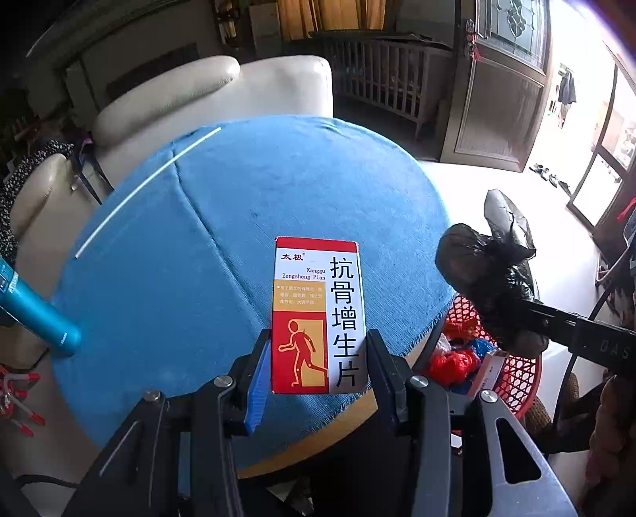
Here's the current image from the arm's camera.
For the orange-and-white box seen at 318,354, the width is 4.5 centimetres.
